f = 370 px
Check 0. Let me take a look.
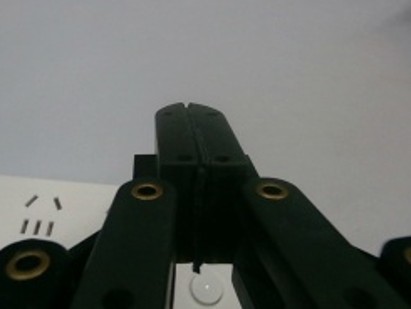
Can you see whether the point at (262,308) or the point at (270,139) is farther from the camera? Looks like the point at (270,139).
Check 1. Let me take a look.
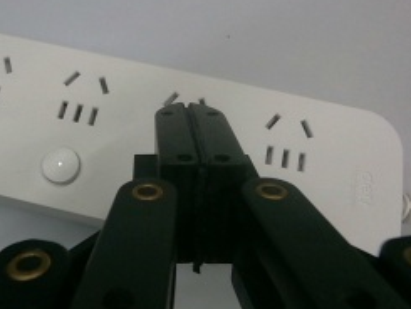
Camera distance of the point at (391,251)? 6.8 cm, roughly.
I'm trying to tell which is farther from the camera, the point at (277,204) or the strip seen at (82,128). The strip seen at (82,128) lies farther out.
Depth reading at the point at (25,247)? Depth: 6.2 cm.
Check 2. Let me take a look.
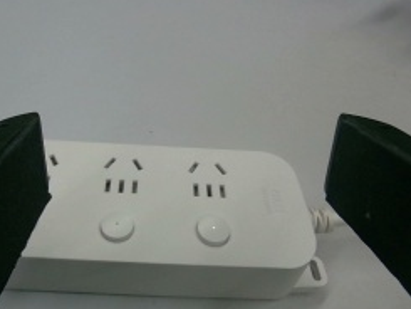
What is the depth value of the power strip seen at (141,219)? Depth: 16.2 cm.
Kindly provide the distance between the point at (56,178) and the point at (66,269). My estimate is 4.5 cm.
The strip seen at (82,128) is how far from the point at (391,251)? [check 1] About 11.3 cm, straight-line.
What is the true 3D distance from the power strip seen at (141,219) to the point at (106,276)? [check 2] About 2.8 cm apart.
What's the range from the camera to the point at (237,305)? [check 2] 17.2 cm or so.
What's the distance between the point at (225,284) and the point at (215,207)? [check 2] 3.4 cm
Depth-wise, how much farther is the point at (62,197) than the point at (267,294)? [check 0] I'd say 11.1 cm.
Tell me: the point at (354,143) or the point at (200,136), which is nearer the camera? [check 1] That would be the point at (200,136).
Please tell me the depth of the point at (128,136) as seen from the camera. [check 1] I'd estimate 14.3 cm.
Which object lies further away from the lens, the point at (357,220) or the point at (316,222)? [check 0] the point at (357,220)
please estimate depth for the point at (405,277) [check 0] Maybe 6.2 cm.
